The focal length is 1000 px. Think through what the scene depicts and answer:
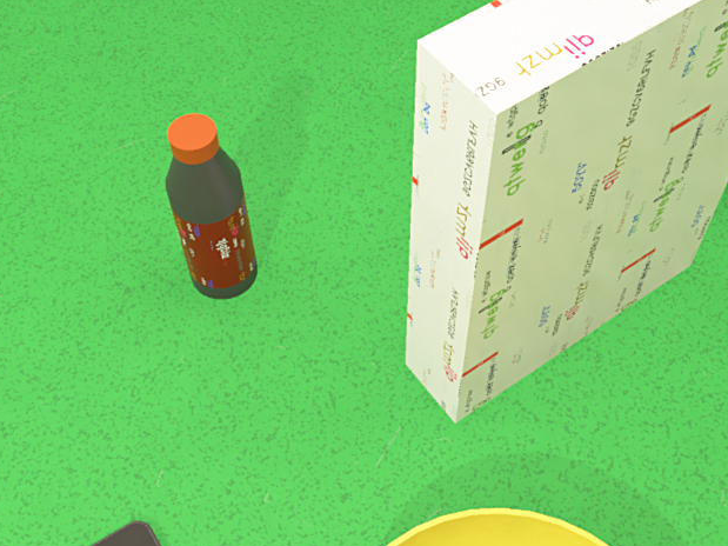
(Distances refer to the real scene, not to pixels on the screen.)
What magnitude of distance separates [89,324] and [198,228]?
12.4cm

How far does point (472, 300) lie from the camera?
1.764 feet

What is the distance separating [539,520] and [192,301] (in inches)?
11.75

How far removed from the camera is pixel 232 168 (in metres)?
0.637

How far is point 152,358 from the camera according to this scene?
693 millimetres

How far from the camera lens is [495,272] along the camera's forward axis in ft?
1.740

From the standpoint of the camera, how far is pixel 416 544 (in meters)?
0.559

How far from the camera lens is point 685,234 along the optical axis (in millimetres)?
673

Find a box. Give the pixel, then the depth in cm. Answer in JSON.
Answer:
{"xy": [572, 165], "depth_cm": 49.6}

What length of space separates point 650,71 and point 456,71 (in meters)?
0.106

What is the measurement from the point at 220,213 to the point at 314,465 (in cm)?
17.3

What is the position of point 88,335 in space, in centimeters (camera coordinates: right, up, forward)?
(-19.5, -4.4, 70.4)

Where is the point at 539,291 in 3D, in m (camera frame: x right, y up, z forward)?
(0.103, -0.011, 0.586)

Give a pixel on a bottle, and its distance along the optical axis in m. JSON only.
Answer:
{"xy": [209, 210], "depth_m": 0.634}

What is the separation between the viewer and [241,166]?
790 mm

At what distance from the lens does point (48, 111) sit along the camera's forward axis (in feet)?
2.716

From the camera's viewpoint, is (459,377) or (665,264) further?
(665,264)
